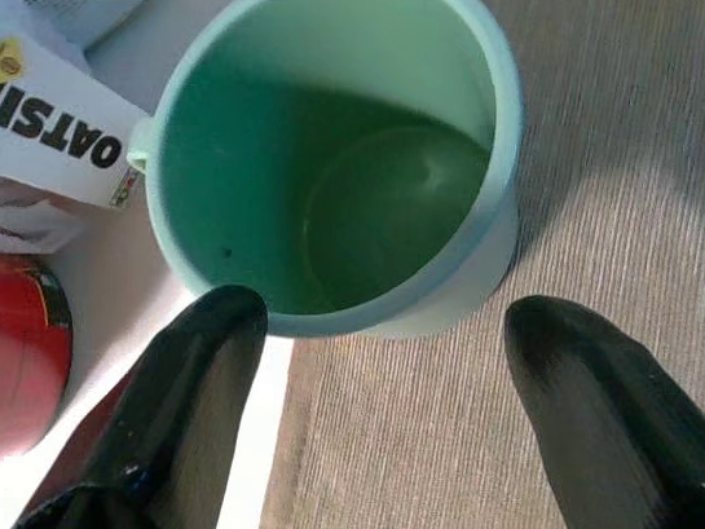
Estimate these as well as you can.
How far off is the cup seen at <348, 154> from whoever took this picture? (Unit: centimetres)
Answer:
18.0 centimetres
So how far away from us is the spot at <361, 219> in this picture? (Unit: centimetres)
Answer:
18.0 centimetres
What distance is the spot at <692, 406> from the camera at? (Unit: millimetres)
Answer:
65 millimetres
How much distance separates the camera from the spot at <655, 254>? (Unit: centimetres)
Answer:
15.1 centimetres
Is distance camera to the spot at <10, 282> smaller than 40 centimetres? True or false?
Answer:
True
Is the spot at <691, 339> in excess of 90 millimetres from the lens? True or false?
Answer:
True
